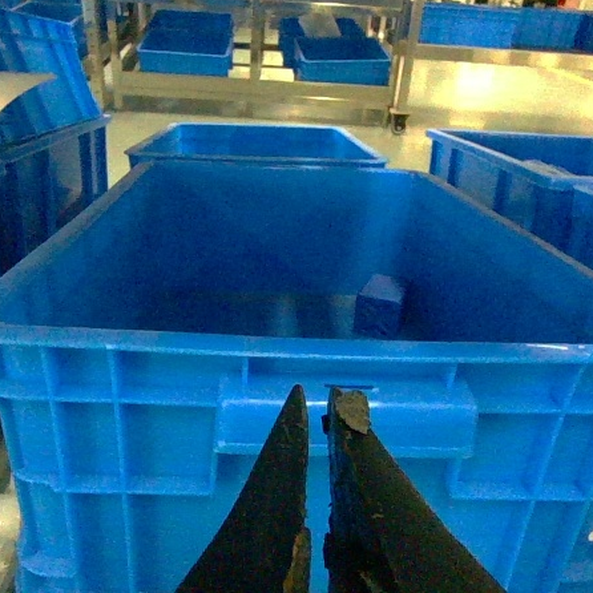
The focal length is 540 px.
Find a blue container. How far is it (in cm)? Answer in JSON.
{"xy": [321, 146], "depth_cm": 97.6}
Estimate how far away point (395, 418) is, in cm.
21.0
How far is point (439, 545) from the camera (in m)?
0.064
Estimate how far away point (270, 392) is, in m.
0.210
